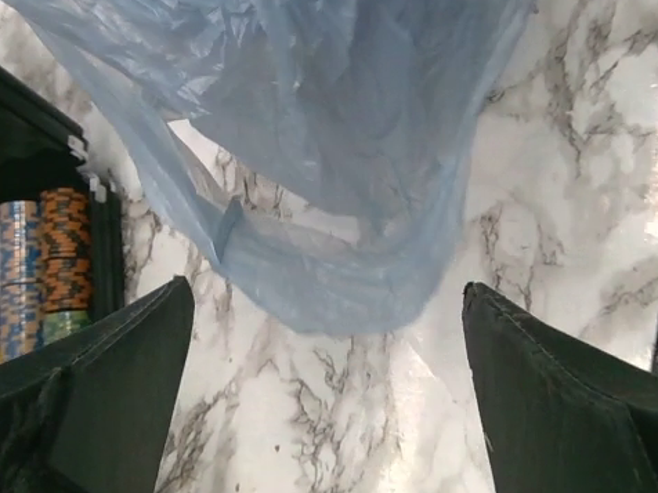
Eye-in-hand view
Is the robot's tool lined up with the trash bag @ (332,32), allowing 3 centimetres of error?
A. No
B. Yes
A
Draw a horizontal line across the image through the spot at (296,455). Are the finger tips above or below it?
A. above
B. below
A
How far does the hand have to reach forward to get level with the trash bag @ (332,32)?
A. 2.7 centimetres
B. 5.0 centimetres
B
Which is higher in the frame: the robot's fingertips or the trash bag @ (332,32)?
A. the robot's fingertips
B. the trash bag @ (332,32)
B
